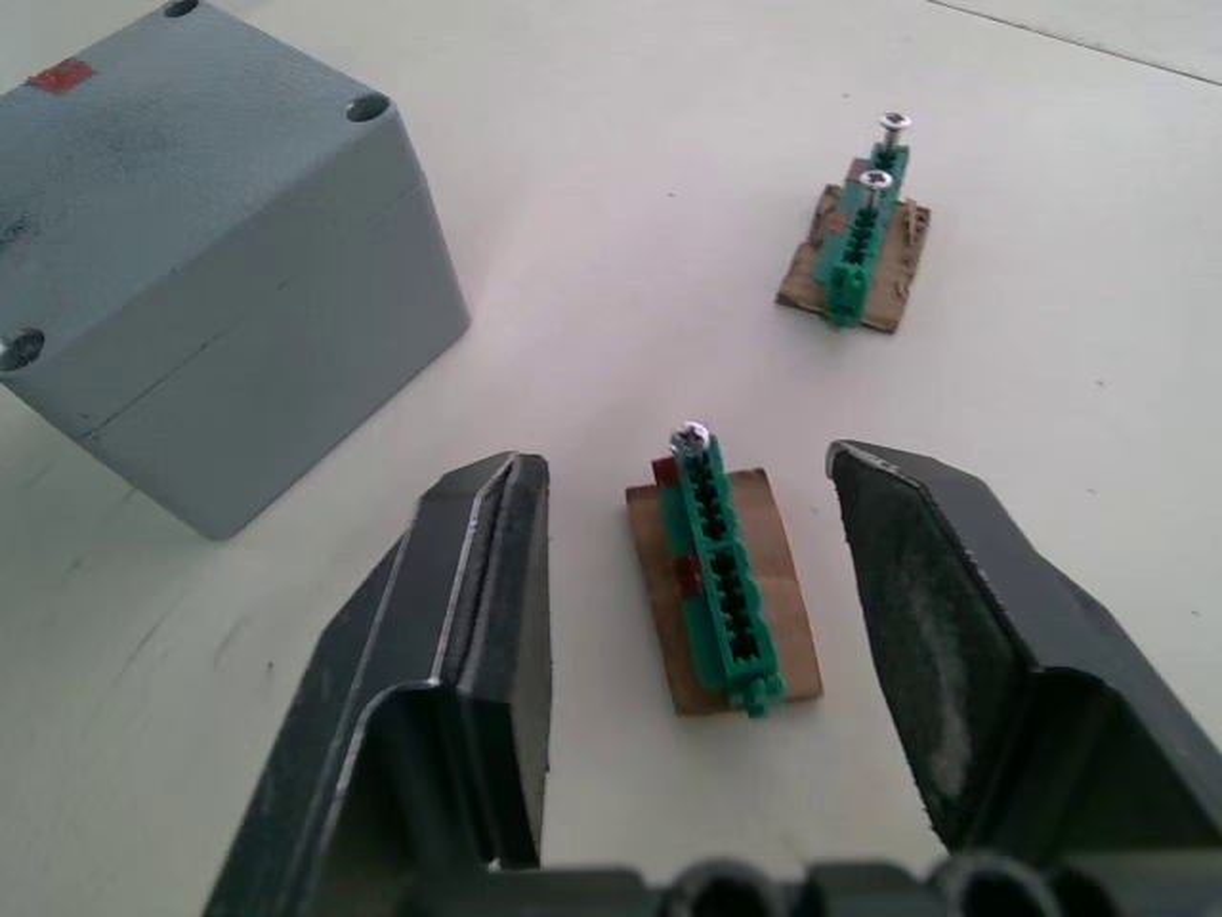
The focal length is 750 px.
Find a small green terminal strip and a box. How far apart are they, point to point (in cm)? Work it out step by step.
Small green terminal strip: at (724, 583), depth ≈ 12.1 cm
Box: at (209, 287), depth ≈ 11.9 cm
Gap across the image ≈ 9.6 cm
Depth gap = 12.1 − 11.9 = 0.2 cm
Straight-line distance = √(gap across the image² + depth gap²) = √(9.6² + 0.2²) = 9.6 cm
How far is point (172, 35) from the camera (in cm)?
14.9
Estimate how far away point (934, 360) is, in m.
0.154
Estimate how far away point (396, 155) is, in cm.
13.1
